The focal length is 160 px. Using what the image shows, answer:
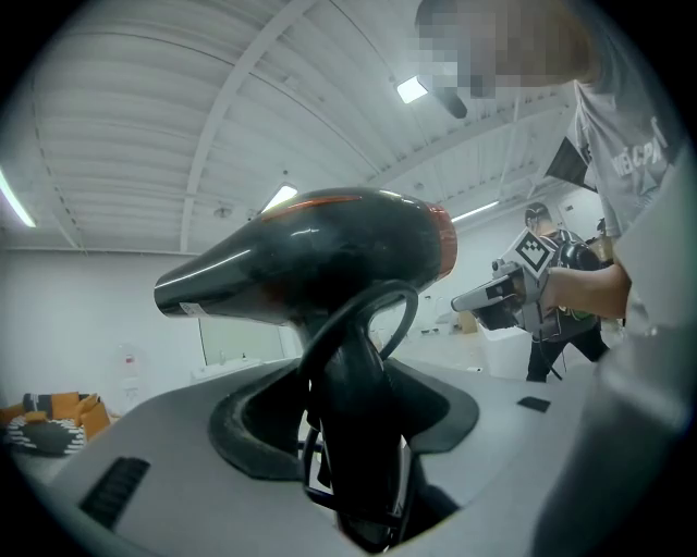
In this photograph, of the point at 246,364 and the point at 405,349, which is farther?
the point at 405,349

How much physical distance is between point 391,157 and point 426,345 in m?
3.443

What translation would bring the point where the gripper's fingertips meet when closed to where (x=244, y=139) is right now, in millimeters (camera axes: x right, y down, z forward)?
(-810, -1144, 836)

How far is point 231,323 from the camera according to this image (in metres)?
2.337

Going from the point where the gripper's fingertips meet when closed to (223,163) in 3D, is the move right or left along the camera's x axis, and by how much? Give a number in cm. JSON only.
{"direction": "left", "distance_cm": 108.2}

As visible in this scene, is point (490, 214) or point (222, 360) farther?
point (490, 214)

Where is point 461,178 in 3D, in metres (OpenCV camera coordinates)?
(1.763, -1.523, 2.007)

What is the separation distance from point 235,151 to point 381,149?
1352 mm

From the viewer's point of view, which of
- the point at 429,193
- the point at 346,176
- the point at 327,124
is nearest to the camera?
the point at 327,124

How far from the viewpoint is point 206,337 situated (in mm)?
1952

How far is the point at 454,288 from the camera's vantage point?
3.525 m

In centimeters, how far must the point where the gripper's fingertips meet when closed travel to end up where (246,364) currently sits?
259.2

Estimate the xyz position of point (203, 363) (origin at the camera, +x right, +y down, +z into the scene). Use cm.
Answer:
(-206.0, 124.4, 176.2)

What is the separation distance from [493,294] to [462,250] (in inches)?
162.33

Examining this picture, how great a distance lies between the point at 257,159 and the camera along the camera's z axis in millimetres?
1171

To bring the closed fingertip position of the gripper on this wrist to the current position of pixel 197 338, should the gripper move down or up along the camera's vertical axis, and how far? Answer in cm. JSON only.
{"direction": "down", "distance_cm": 83.7}

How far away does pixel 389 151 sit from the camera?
1.434m

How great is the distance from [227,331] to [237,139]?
8.468ft

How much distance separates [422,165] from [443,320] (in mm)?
3097

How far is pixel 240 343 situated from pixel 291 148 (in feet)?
9.219

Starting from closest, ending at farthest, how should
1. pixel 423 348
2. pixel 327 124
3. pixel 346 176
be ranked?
pixel 327 124 < pixel 346 176 < pixel 423 348

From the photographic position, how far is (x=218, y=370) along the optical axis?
1723mm

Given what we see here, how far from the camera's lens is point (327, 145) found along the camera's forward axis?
1.241 m

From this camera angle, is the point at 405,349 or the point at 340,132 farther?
the point at 405,349

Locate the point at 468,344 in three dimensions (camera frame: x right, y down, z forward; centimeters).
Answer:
(218.7, 119.4, 243.2)

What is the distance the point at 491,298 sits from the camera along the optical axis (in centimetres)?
23.9

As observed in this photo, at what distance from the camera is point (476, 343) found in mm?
2342
